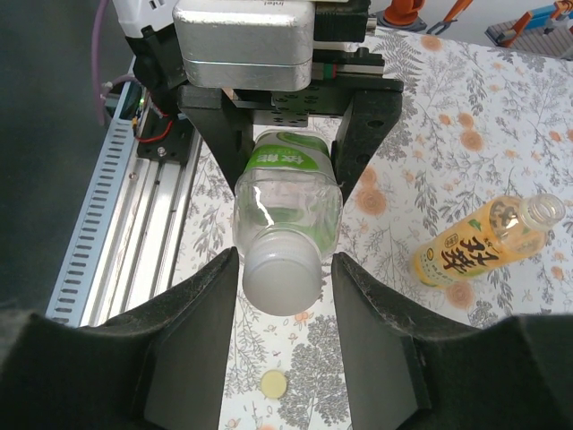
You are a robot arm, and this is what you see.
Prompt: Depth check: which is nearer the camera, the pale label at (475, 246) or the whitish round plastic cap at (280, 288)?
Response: the whitish round plastic cap

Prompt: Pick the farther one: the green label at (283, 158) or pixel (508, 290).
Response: Pixel (508, 290) is further away.

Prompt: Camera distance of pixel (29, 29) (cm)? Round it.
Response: 55 centimetres or so.

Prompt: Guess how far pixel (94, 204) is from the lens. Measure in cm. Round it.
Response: Maybe 46 centimetres.

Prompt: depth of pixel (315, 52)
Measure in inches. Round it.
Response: I'd estimate 6 inches.

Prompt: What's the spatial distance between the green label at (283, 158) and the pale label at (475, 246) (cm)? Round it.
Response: Approximately 25 centimetres.

